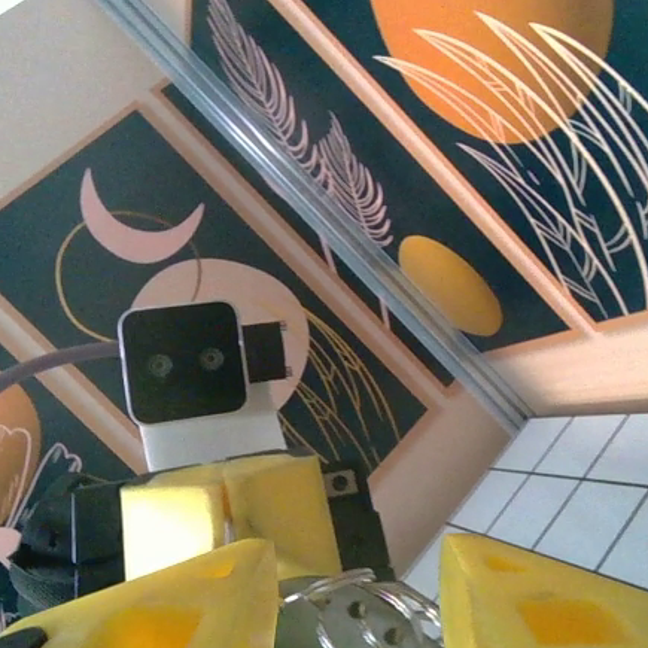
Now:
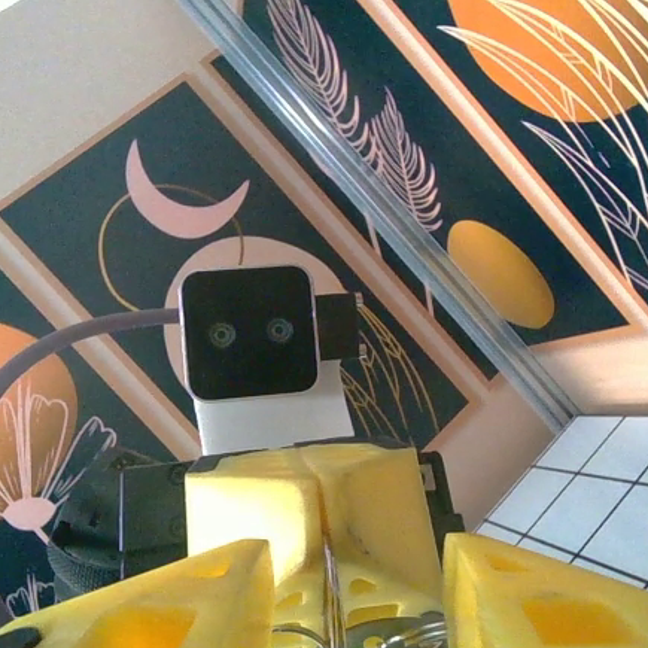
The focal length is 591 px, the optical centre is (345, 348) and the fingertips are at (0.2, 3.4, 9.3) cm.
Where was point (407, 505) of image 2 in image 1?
[308, 506]
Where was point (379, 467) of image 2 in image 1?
[279, 472]
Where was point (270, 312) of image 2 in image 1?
[202, 342]
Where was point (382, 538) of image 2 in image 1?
[282, 535]
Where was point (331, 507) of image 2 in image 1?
[234, 508]
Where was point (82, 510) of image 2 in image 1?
[42, 532]
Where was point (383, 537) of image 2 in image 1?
[283, 533]
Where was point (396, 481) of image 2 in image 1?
[297, 485]
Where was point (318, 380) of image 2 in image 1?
[247, 401]
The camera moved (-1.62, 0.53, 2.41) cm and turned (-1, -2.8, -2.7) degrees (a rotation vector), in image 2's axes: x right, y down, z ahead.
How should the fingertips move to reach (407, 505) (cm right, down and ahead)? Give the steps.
In image 1: (308, 506)
Lens distortion: small
Corrected for the turn = (308, 506) rotated by (1, 2.8, 2.7) degrees = (330, 493)
Shift in x = 330 − 407 = -77 px
Pixels from centre = 330 − 345 = -15 px
Depth = (focal length × move right − pixels from centre × move ahead) ÷ shift = (591 × (-1.62) − (-15) × 2.41) ÷ (-77) = (-957.42 − (-36.15)) ÷ (-77) = -921.27 ÷ (-77) = 12.0 cm
Right of the camera = (x − centre x) × depth ÷ focal length = (407 − 345) × 12.0 ÷ 591 = 1.3 cm
Down from the camera = (y − centre y) × depth ÷ focal length = (505 − 348) × 12.0 ÷ 591 = 3.2 cm
Offset = (right, down, depth) − fingertips = (1.3, 3.2, 12.0) − (0.2, 3.4, 9.3) = (1.1, -0.2, 2.7) cm
Would the fingertips close on that exact spot? no
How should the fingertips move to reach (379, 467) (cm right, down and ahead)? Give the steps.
In image 1: (279, 472)
Lens distortion: small
Corrected for the turn = (279, 472) rotated by (1, 2.8, 2.7) degrees = (303, 458)
Shift in x = 303 − 379 = -76 px
Pixels from centre = 303 − 345 = -42 px
Depth = (focal length × move right − pixels from centre × move ahead) ÷ shift = (591 × (-1.62) − (-42) × 2.41) ÷ (-76) = (-957.42 − (-101.22)) ÷ (-76) = -856.2 ÷ (-76) = 11.3 cm
Right of the camera = (x − centre x) × depth ÷ focal length = (379 − 345) × 11.3 ÷ 591 = 0.7 cm
Down from the camera = (y − centre y) × depth ÷ focal length = (467 − 348) × 11.3 ÷ 591 = 2.3 cm
Offset = (right, down, depth) − fingertips = (0.7, 2.3, 11.3) − (0.2, 3.4, 9.3) = (0.5, -1.1, 2.0) cm
Would the fingertips close on that exact spot? no
